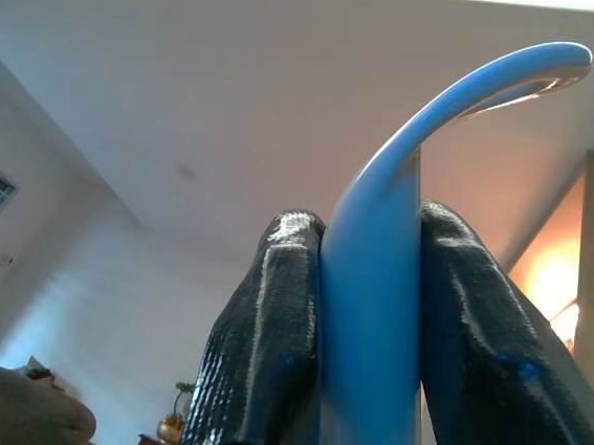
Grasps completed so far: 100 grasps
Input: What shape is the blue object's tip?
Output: The tip curves over to one side like a hook.
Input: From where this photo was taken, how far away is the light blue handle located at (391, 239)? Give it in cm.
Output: Roughly 7.4 centimeters from the viewpoint.
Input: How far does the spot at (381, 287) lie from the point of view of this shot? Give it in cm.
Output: 7.4 centimeters or so.
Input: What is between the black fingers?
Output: A blue object with a glossy surface is between the black fingers.
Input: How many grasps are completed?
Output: 100 grasps have been completed so far.
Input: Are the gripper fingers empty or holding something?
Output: Holding something
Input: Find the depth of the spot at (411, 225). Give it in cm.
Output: That's 7.6 centimeters.
